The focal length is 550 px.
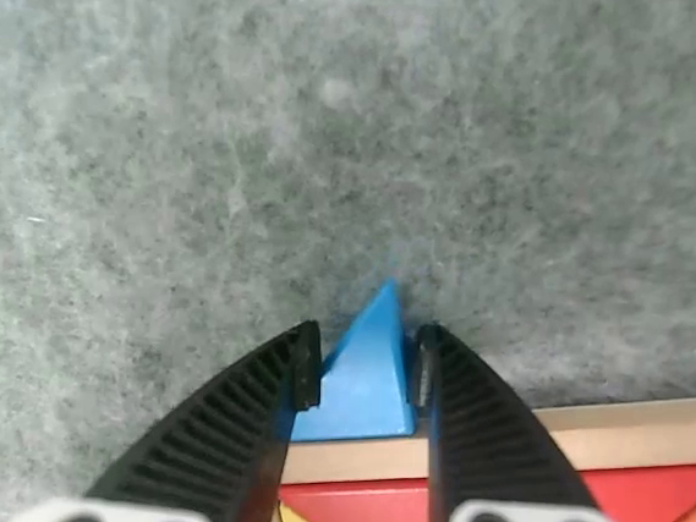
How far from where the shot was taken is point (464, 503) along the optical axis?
79mm

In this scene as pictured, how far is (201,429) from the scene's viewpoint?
9.0 centimetres

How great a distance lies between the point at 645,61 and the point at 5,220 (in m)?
0.140

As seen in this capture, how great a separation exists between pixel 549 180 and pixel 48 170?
108 mm

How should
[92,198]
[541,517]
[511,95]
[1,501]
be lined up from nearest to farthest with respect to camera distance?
[541,517] → [511,95] → [92,198] → [1,501]

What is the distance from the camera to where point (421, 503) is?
0.407 feet

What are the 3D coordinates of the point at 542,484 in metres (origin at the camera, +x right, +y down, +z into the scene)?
(0.029, 0.033, 0.081)

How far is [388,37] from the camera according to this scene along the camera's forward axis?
10.5 centimetres

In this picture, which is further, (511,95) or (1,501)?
(1,501)

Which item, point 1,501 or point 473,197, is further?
point 1,501

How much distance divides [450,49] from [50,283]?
10.5 cm

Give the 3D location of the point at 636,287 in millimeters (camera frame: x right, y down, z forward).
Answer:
(59, 5, 111)

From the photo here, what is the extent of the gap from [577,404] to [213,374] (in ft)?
0.275

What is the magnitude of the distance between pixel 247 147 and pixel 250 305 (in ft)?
0.117

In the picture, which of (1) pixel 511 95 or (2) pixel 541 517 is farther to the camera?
(1) pixel 511 95

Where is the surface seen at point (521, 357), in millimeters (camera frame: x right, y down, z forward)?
(38, 21, 120)

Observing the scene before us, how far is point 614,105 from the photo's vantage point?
0.102m

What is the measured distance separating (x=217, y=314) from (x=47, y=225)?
44mm

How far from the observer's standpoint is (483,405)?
0.098 meters

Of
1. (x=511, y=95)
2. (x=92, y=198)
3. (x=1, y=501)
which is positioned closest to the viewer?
(x=511, y=95)

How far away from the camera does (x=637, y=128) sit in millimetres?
102

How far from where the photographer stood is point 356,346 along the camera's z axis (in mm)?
117

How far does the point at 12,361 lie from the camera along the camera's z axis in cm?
14.2
